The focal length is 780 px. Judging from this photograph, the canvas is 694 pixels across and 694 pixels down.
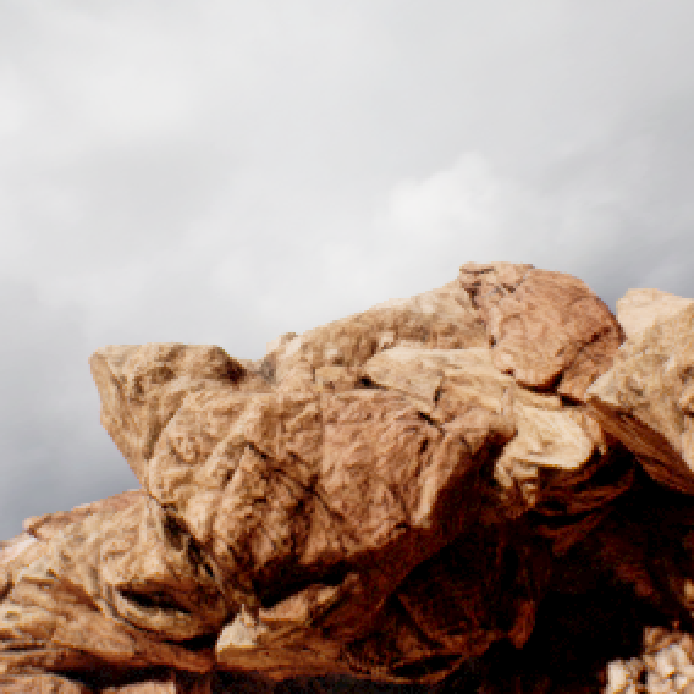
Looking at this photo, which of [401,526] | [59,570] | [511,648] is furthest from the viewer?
[59,570]

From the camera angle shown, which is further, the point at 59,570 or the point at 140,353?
the point at 59,570

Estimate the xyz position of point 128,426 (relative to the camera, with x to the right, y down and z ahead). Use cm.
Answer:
(-1949, 680, 7000)

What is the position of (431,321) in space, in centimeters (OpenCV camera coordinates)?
(763, -257, 7240)

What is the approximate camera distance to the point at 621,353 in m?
52.5

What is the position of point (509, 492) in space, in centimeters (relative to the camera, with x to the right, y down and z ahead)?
(1164, 1028, 5836)

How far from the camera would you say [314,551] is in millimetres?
53530

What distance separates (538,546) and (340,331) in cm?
2396

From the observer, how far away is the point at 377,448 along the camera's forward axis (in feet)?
180

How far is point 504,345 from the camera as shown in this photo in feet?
220

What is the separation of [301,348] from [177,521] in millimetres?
19362

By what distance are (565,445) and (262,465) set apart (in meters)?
23.4

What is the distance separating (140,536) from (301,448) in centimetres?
2894

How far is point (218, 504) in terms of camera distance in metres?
54.0

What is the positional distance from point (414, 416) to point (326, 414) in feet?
20.9

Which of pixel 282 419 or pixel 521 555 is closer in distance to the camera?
pixel 282 419

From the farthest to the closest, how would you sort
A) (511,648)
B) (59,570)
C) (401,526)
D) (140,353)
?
(59,570)
(511,648)
(140,353)
(401,526)

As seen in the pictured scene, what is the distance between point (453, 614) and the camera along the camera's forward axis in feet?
201

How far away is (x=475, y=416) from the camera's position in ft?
199

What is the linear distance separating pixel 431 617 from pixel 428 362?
63.5 ft

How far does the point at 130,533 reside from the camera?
76.2m

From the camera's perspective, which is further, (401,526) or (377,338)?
(377,338)

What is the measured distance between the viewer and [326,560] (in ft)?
177
